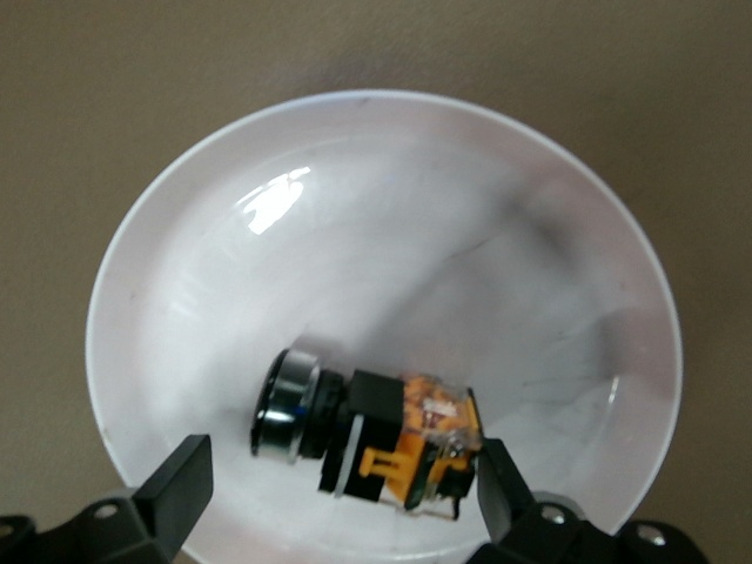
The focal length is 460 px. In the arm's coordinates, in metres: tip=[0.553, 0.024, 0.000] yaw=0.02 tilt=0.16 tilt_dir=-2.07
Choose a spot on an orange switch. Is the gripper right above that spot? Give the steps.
Orange switch: pixel (377, 441)
Going straight down, the gripper lands at: (350, 441)
Gap right in the image ≈ 0.013 m
Gap up in the image ≈ 0.023 m
Image right, in the arm's axes = (cos(yaw), sin(yaw)) = (cos(0.02), sin(0.02)) = (1.000, 0.020)
Image up, in the arm's axes = (-sin(yaw), cos(yaw)) = (-0.020, 1.000)
Move = gap right × image right + gap up × image up = 0.013 × (1.000, 0.020) + 0.023 × (-0.020, 1.000) = (0.013, 0.023) m
New position = tip + move = (0.553, 0.024) + (0.013, 0.023) = (0.566, 0.047) m
Length of the move = √(0.013² + 0.023²) = 0.026 m
Lined up (within 0.02 m)? 0.026 ≥ 0.02, so no
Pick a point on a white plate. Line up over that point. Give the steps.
White plate: pixel (176, 293)
Going straight down, the gripper lands at: (350, 441)
Gap right in the image ≈ -0.057 m
Gap up in the image ≈ 0.058 m
Image right, in the arm's axes = (cos(yaw), sin(yaw)) = (cos(0.02), sin(0.02)) = (1.000, 0.020)
Image up, in the arm's axes = (-sin(yaw), cos(yaw)) = (-0.020, 1.000)
Move = gap right × image right + gap up × image up = -0.057 × (1.000, 0.020) + 0.058 × (-0.020, 1.000) = (-0.058, 0.057) m
New position = tip + move = (0.553, 0.024) + (-0.058, 0.057) = (0.495, 0.081) m
Length of the move = √((-0.058)² + 0.057²) = 0.081 m
Lined up before moving (within 0.02 m)? 0.081 ≥ 0.02, so no
